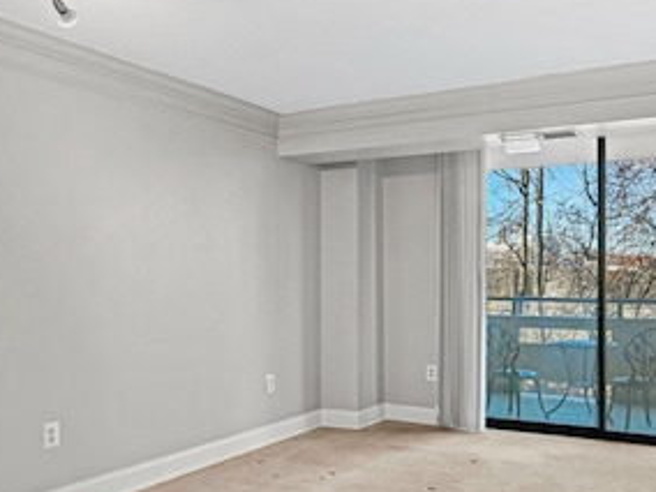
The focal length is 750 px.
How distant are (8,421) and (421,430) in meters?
3.06

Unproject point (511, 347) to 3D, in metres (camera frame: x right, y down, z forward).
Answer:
(1.46, 0.81, 5.77)

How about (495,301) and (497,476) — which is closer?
(497,476)

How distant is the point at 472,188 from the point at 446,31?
7.26 ft

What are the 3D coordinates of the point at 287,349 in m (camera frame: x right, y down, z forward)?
(-0.28, 0.76, 5.42)

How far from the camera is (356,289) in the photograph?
5.70m

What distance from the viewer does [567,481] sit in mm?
4149

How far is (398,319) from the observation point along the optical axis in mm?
5973

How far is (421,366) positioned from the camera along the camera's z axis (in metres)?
5.89

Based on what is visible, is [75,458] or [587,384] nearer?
[75,458]

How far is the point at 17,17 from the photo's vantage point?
135 inches

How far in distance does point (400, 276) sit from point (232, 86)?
87.0 inches

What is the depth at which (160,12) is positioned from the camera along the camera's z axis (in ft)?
10.9

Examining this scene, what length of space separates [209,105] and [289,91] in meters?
0.50

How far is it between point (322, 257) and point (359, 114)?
1347 mm

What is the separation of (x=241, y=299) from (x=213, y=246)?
0.45 m

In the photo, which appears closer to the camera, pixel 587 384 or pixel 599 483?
pixel 599 483

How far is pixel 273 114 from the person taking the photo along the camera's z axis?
519 centimetres

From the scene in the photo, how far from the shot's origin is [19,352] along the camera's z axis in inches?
140

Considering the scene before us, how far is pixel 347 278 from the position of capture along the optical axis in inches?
225

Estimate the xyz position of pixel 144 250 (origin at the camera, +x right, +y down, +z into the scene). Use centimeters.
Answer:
(-101, 3, 422)
